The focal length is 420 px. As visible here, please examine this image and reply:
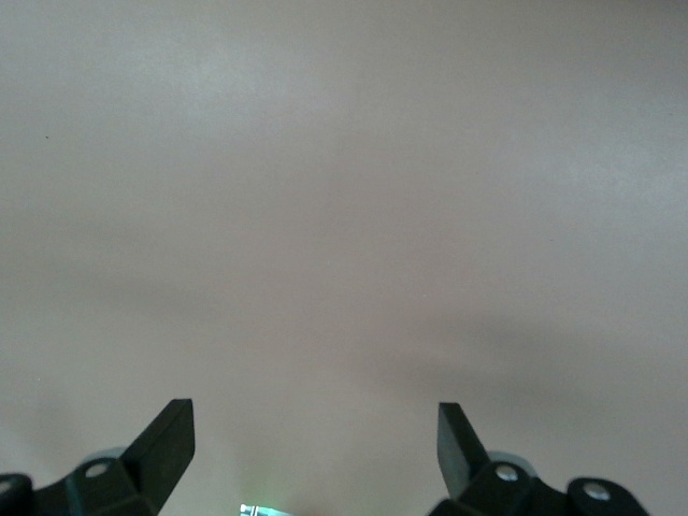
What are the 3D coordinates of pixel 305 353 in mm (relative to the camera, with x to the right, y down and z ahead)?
(-57, 130, 578)

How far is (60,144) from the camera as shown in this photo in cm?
54.4

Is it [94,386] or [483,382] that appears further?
[94,386]

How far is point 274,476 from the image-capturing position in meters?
0.619

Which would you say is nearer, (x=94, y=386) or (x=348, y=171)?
(x=348, y=171)

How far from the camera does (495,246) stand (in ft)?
1.756

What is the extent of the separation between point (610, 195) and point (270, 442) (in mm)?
570

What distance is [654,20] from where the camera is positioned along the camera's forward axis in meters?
0.476

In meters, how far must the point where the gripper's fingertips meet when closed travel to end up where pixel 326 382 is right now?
0.436

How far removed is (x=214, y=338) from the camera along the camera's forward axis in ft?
1.910

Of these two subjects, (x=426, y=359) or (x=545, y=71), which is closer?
(x=545, y=71)

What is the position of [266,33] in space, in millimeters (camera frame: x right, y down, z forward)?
(-98, -276, 504)

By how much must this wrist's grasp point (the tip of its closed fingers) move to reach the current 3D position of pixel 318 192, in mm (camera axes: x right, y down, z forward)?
(-25, -146, 372)

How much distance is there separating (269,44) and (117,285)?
1.249ft

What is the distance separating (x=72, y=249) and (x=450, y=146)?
52.7 centimetres

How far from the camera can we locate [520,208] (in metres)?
0.524

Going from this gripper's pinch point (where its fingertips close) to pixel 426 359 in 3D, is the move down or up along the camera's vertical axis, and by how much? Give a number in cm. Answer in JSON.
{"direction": "down", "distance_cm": 7.7}

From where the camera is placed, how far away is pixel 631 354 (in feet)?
1.804

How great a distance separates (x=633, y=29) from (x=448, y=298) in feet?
1.253

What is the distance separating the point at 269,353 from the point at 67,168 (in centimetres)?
36.7

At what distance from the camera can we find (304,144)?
0.526m

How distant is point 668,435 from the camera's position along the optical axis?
567 mm

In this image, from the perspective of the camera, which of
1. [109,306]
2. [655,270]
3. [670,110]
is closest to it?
[670,110]

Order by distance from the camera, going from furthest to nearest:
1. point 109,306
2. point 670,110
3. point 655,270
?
point 109,306 > point 655,270 > point 670,110

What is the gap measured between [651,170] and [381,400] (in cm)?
45.6

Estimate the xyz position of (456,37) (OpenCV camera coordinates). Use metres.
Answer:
(0.131, -0.265, 0.492)

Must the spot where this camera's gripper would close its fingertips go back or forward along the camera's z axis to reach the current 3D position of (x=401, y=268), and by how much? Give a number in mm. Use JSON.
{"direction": "forward", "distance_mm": 384}
